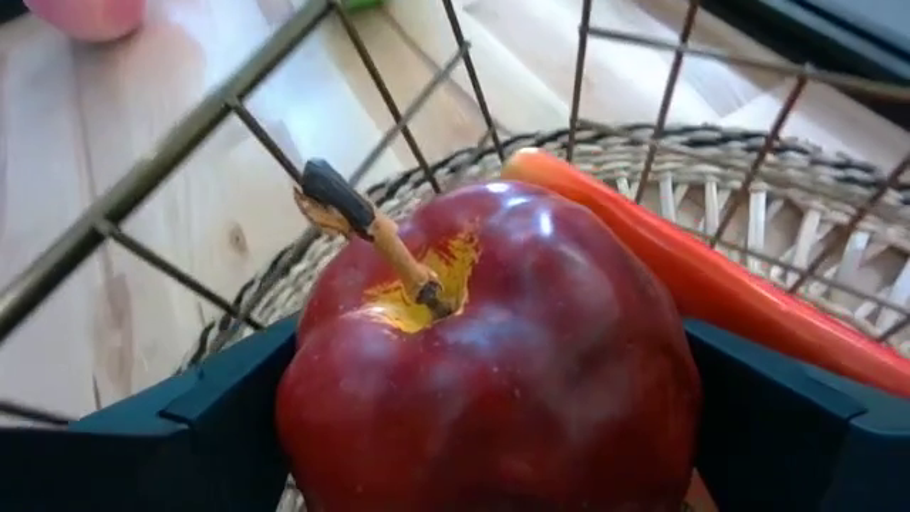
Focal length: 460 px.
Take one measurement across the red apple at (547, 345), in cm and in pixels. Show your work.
Real size ≈ 6.6 cm
Opposite edges: (296, 345), (687, 345)
Apparent size = 687 - 296 = 391 px
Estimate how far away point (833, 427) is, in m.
0.061
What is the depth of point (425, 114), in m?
0.257
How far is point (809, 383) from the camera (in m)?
0.070
